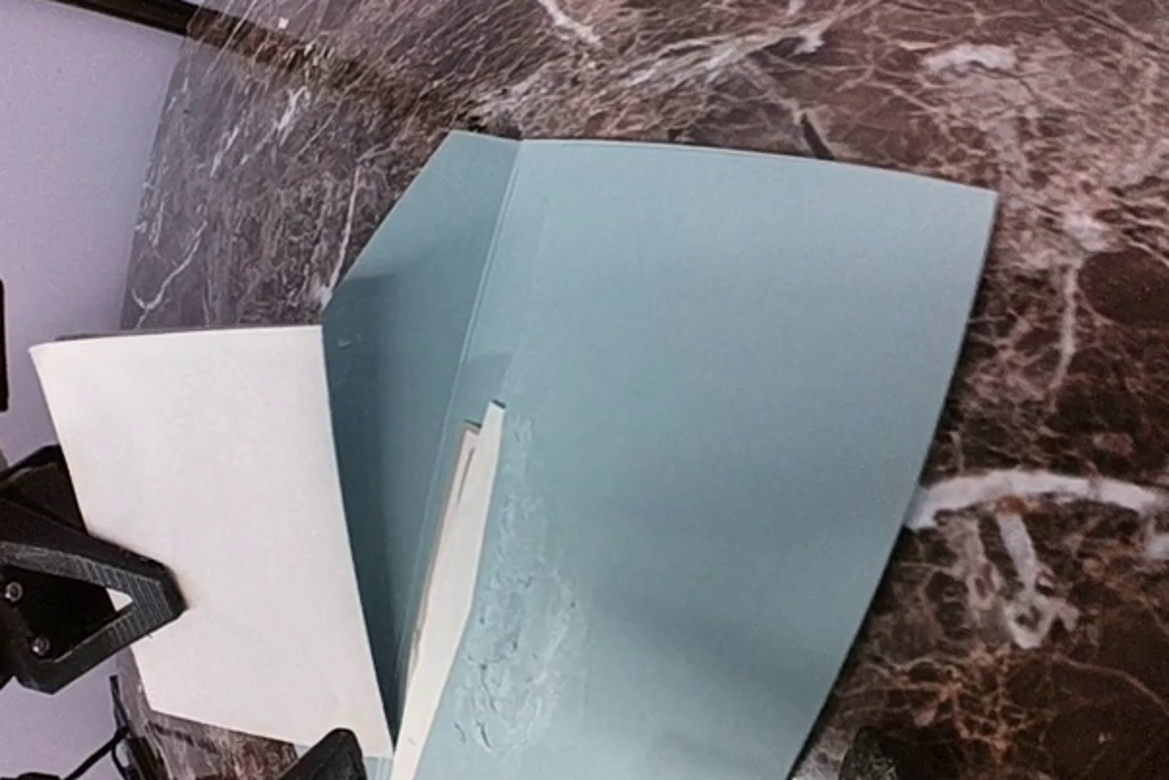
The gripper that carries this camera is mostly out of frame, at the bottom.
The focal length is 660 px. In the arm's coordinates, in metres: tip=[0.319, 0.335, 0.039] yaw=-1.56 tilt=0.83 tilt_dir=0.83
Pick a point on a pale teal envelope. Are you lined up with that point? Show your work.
Pale teal envelope: at (711, 335)
Spot straight below the gripper: (692, 724)
Offset right in the image ≈ 0.004 m
Offset up in the image ≈ 0.070 m
Image right, in the arm's axes = (cos(yaw), sin(yaw)) = (cos(-1.56), sin(-1.56)) = (0.011, -1.000)
Image up, in the arm's axes = (-sin(yaw), cos(yaw)) = (1.000, 0.011)
Move = offset right * image right + offset up * image up = 0.004 * (0.011, -1.000) + 0.070 * (1.000, 0.011) = (0.070, -0.003) m
New position = tip + move = (0.319, 0.335) + (0.070, -0.003) = (0.389, 0.332) m
Length of the move = sqrt(0.070^2 + (-0.003)^2) = 0.070 m
Lined up (within 0.02 m)? 0.070 >= 0.02, so no
